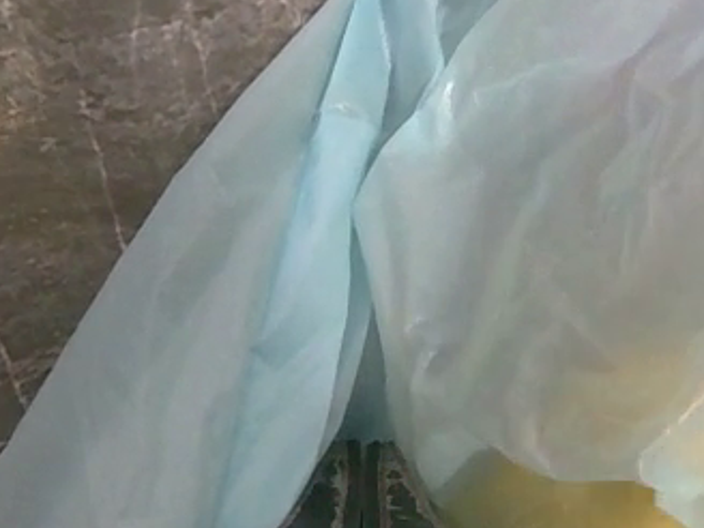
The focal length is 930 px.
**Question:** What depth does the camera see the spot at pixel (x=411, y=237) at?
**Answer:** Approx. 14.2 centimeters

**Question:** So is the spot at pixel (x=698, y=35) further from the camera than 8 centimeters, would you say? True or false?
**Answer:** True

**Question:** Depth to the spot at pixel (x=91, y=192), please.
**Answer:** Approx. 11.5 centimeters

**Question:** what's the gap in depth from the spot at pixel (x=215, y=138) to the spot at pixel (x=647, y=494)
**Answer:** Approx. 4.2 centimeters

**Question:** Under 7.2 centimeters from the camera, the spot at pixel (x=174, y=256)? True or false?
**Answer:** False

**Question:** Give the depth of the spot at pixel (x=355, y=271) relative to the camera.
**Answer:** Approx. 13.8 centimeters

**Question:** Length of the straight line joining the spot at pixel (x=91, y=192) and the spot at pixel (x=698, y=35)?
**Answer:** Approx. 10.5 centimeters

